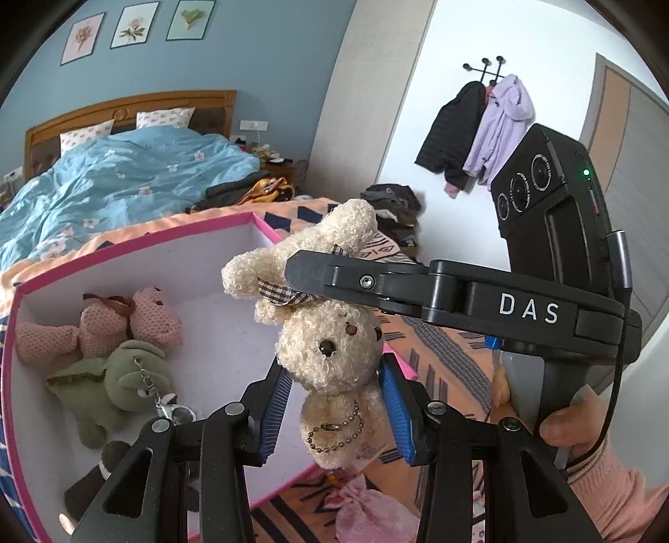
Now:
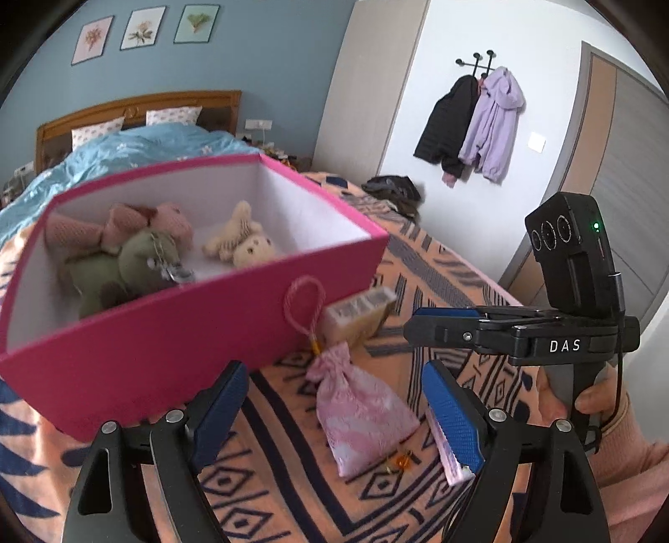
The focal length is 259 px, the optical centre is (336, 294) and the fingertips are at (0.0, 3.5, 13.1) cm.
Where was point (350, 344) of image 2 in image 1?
[365, 471]
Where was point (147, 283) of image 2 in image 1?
[143, 407]
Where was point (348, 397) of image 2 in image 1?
[366, 527]
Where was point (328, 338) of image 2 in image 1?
[344, 471]
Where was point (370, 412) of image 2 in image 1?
[384, 535]
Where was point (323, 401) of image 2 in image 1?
[342, 528]
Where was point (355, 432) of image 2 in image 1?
out of view
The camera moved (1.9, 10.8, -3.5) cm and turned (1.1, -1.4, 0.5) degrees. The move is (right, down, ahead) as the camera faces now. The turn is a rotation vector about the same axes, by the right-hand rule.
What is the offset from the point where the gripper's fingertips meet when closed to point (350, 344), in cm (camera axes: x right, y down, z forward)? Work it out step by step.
In image 1: (365, 471)
Lens distortion: too large to triangulate
Depth ≈ 22.4 cm
Right of the camera = (x - centre x) * depth / focal length = (350 - 336) * 22.4 / 259 = 1.2 cm
Down from the camera = (y - centre y) * depth / focal length = (344 - 294) * 22.4 / 259 = 4.3 cm
Offset = (right, down, depth) - fingertips = (1.2, 4.3, 22.4) - (0.0, 3.5, 13.1) = (1.2, 0.8, 9.3) cm
Between the fingers? no
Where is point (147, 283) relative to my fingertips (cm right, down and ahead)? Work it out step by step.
In image 1: (143, 407)
Lens distortion: too large to triangulate
Depth ≈ 18.9 cm
Right of the camera ≈ -17.1 cm
Down from the camera ≈ -1.0 cm
Offset = (right, down, depth) - fingertips = (-17.1, -1.0, 18.9) - (0.0, 3.5, 13.1) = (-17.1, -4.5, 5.8) cm
Between the fingers? no
